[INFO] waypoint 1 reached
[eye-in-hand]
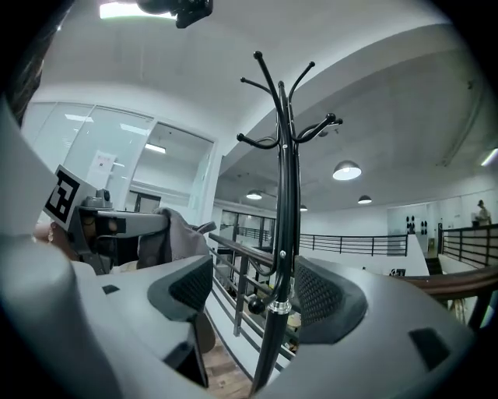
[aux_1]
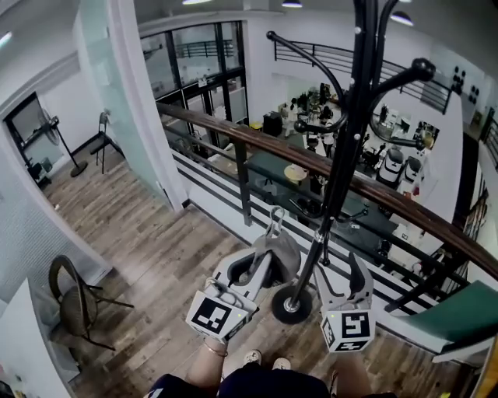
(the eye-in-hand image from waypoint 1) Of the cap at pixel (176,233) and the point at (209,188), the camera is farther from the point at (209,188).
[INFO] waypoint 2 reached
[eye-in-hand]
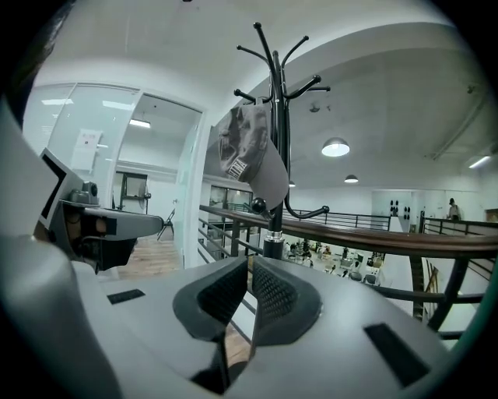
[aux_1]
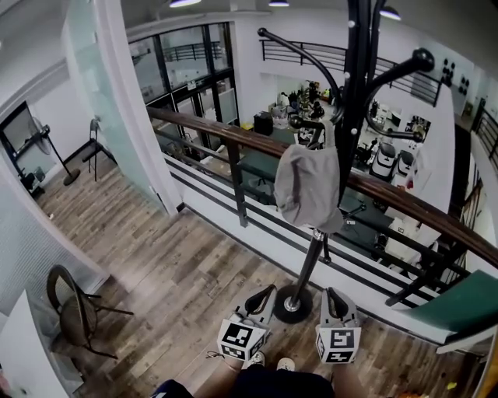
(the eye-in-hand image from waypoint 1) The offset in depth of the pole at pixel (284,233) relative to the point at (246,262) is -66.7 centimetres.
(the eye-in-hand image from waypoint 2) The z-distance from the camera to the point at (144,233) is 11.6 centimetres.
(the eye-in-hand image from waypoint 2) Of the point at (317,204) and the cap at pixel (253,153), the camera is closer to the cap at pixel (253,153).
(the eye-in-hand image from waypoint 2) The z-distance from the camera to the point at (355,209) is 411.6 centimetres.
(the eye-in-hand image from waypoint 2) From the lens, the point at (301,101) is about 184.4 centimetres away.
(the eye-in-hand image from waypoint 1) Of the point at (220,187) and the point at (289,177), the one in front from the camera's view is the point at (289,177).
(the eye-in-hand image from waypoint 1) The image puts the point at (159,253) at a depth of 14.2 centimetres.
